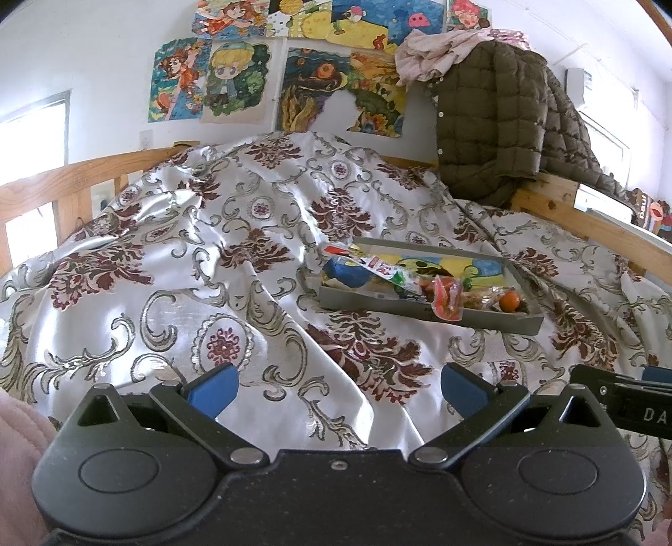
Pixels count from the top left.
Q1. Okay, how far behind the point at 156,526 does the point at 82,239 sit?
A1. about 13.2 inches

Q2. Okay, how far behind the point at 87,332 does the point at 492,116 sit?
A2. about 22.2 inches

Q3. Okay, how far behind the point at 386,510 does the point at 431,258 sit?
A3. about 23.3 inches

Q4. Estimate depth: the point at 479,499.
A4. about 1.7 inches

